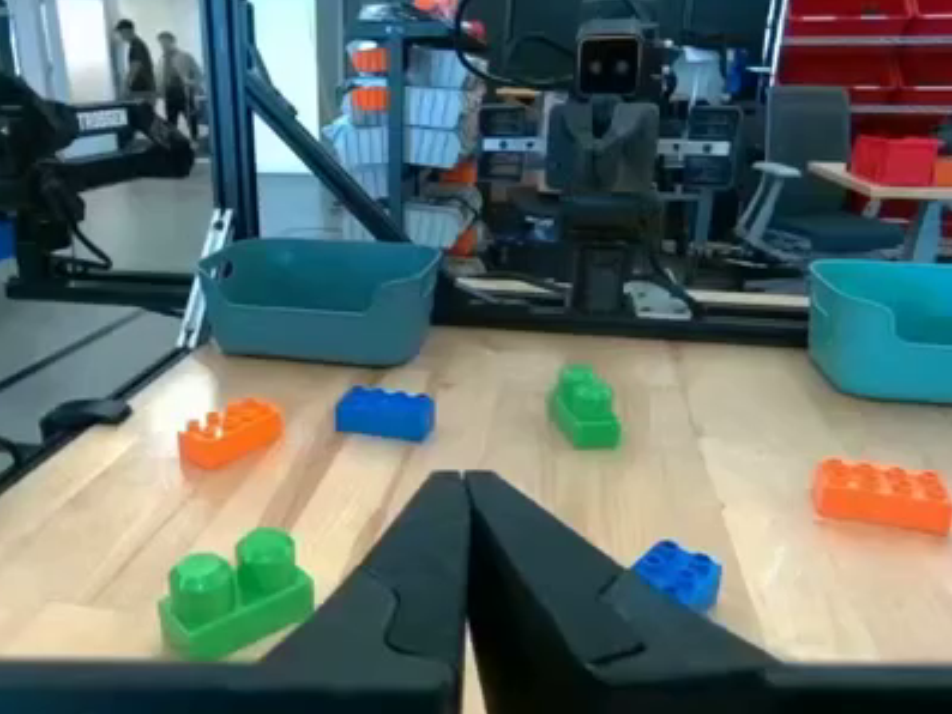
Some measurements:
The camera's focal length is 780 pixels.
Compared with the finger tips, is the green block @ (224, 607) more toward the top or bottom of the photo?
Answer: bottom
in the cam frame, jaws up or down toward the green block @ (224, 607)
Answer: down
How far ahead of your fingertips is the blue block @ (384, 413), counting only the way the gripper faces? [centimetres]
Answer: 37.5
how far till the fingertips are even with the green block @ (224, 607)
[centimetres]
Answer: 17.3
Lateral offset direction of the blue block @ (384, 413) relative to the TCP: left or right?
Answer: left
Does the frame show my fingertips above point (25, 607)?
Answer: yes
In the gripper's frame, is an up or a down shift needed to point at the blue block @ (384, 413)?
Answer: down
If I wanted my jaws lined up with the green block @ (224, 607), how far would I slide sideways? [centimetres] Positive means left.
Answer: +7.8
